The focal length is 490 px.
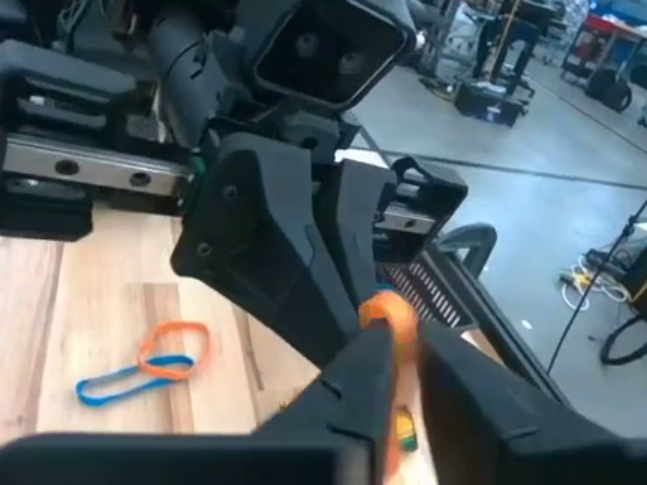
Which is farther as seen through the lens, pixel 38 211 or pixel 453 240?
pixel 453 240

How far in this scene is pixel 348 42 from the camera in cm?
17.1

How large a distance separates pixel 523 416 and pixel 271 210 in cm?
10.3

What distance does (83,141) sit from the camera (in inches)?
5.78

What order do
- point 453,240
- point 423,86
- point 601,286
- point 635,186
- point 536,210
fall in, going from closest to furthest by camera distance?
point 453,240, point 601,286, point 536,210, point 635,186, point 423,86

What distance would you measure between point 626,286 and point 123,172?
2632mm

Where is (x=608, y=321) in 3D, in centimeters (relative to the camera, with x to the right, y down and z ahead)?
(130.0, 35.8, 208.7)

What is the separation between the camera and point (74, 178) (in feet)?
0.488

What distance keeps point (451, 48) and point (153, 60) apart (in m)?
4.821

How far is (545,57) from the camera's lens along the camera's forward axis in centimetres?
548.2

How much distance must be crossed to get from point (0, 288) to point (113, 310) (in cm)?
8.3

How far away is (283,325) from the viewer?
154 millimetres

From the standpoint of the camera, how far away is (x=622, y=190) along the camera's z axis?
362.4cm

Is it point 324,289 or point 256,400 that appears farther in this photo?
point 256,400

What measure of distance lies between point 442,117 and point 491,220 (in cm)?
154.9

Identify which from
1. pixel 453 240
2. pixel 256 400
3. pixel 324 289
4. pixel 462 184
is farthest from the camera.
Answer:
pixel 453 240

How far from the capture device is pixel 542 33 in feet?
13.400

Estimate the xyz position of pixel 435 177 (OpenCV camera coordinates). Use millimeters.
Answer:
(48, -28, 206)

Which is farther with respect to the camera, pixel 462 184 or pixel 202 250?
pixel 462 184

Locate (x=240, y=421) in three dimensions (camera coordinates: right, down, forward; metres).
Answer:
(-0.058, 0.128, 0.348)

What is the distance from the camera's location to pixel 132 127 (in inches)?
6.39

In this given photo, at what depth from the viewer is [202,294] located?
0.443 metres

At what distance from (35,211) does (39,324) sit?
10.14 inches
